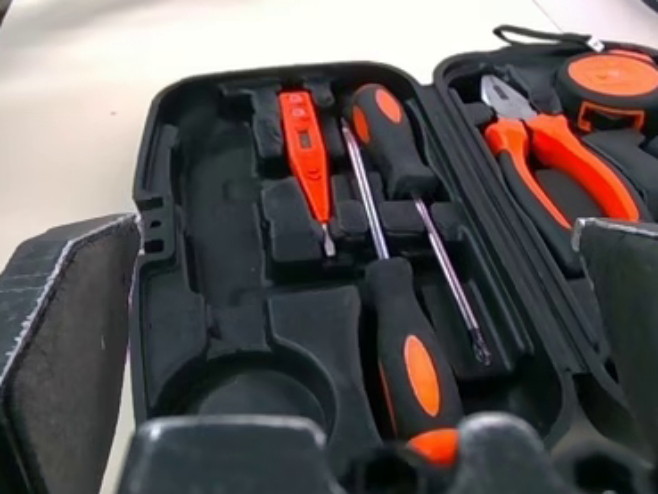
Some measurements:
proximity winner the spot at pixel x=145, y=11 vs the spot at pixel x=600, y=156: spot at pixel x=600, y=156
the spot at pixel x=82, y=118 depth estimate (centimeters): 39
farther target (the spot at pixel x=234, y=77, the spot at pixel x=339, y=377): spot at pixel x=234, y=77
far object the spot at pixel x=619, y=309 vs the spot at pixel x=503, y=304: spot at pixel x=503, y=304
